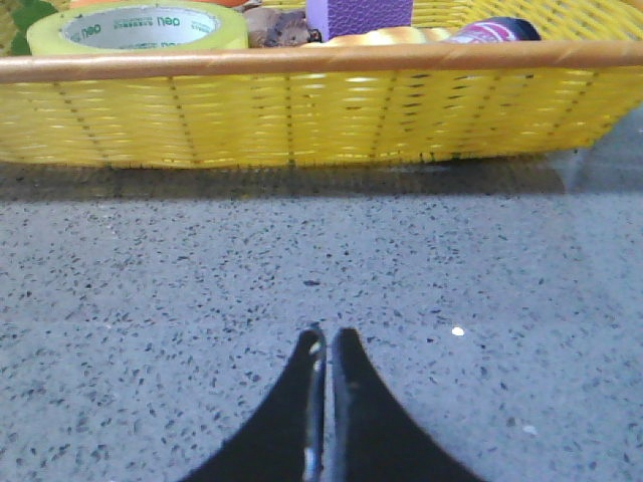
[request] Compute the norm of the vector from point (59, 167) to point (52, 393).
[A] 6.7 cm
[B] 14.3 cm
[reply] [B] 14.3 cm
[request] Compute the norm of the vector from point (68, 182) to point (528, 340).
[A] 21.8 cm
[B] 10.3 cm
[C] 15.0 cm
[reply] [A] 21.8 cm
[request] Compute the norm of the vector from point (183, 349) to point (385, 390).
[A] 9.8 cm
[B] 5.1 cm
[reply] [A] 9.8 cm
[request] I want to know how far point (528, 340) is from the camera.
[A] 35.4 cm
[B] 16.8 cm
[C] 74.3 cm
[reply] [B] 16.8 cm
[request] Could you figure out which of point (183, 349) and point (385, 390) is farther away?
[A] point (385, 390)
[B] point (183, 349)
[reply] [B] point (183, 349)
